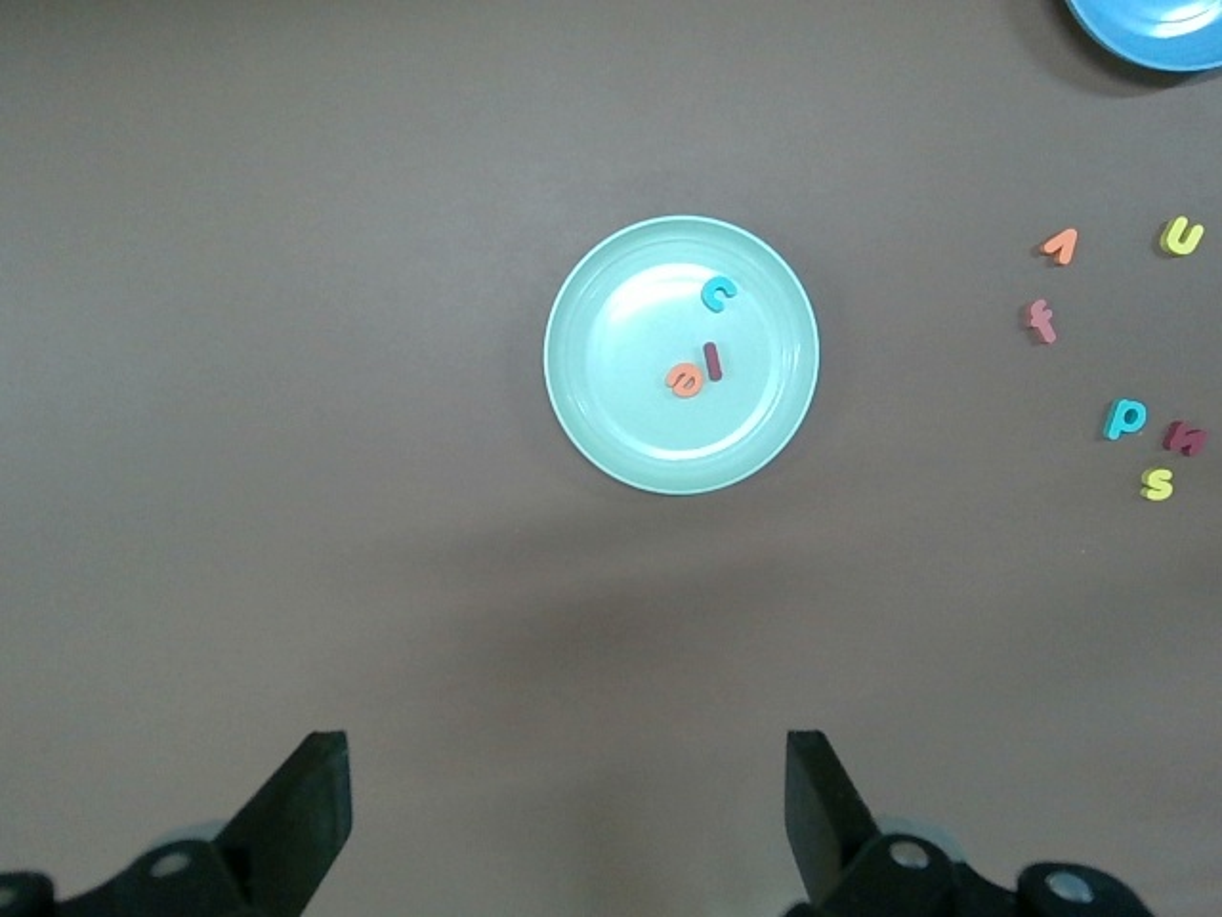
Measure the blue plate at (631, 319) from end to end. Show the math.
Actual size ≈ 19.7 cm
Edge pixels: (681, 216), (681, 493)
Size in the image = 493 − 216 = 277 px
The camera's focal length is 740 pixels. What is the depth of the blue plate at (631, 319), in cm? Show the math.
Distance from the camera = focal length × actual size / size in the image = 740 × 19.7 / 277 = 52.6 cm
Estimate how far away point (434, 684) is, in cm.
59.1
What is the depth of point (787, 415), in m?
0.543
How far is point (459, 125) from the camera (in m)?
0.524
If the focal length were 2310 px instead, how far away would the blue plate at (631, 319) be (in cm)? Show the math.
Distance from the camera = focal length × actual size / size in the image = 2310 × 19.7 / 277 = 164.3 cm
